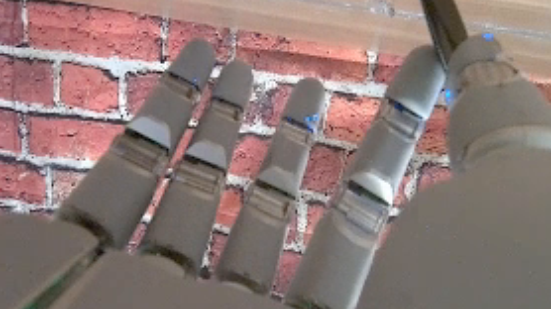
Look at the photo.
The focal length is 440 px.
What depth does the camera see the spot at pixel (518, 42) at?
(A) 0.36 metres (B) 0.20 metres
A
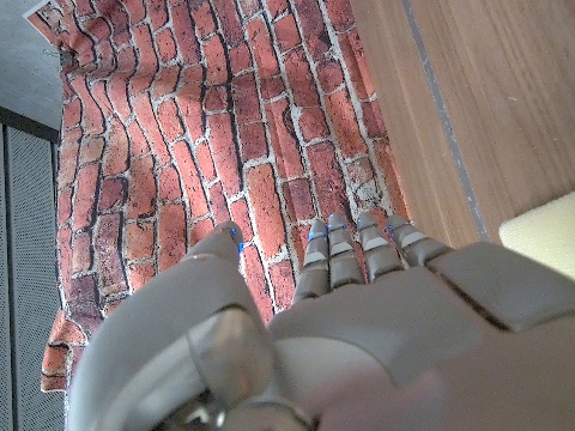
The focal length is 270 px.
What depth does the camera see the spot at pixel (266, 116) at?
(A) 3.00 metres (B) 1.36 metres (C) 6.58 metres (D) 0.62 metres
D
